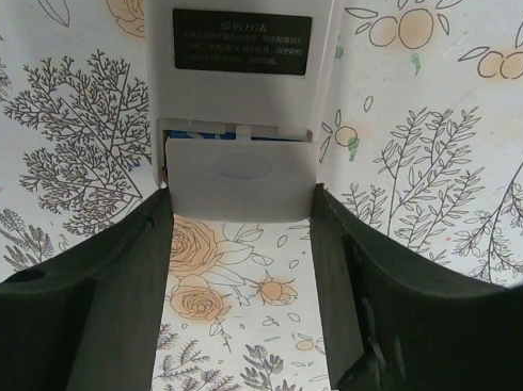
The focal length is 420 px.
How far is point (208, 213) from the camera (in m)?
0.145
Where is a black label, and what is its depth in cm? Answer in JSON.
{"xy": [215, 39], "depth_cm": 11.3}
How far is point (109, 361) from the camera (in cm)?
7.8
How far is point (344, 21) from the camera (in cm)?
12.9
